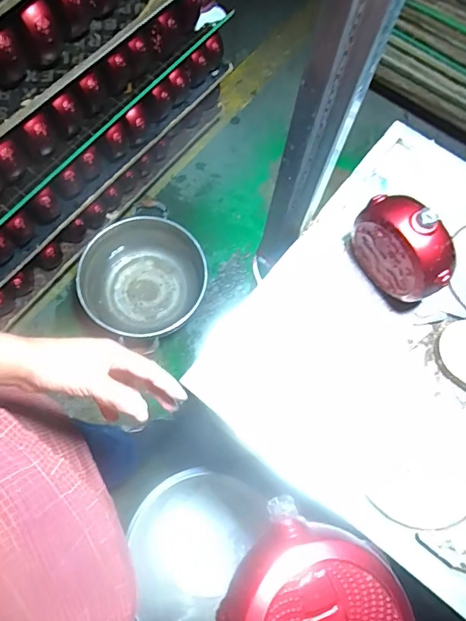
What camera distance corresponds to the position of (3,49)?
693 millimetres

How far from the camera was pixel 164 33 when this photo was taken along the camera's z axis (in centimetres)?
96.3

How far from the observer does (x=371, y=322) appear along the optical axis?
0.636 m

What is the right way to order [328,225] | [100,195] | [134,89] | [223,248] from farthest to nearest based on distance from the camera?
1. [223,248]
2. [100,195]
3. [134,89]
4. [328,225]

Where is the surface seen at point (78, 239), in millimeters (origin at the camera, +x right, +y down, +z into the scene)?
(-419, -194, 1219)

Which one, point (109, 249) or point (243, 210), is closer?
point (109, 249)

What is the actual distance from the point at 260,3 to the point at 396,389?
1.184 meters

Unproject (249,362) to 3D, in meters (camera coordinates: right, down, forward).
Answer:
(0.022, 0.068, 0.610)

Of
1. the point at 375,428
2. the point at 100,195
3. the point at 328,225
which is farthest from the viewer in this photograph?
the point at 100,195

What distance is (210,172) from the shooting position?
1444 millimetres

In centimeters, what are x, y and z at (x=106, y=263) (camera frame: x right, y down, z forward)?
(-34.1, -12.7, 121.4)

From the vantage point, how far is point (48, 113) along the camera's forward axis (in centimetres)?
84.4

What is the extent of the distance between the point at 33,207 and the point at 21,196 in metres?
0.052

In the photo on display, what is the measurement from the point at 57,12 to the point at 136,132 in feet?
1.217

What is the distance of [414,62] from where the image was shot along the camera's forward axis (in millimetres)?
1353

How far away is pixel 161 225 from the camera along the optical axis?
1.196 metres

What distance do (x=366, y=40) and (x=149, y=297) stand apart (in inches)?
37.46

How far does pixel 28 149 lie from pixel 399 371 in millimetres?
777

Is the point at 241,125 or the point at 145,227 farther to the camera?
the point at 241,125

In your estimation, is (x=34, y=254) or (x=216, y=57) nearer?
(x=34, y=254)

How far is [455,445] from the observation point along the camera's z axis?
0.591m

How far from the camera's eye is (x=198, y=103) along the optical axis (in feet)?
4.106

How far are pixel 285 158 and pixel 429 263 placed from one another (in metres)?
0.210
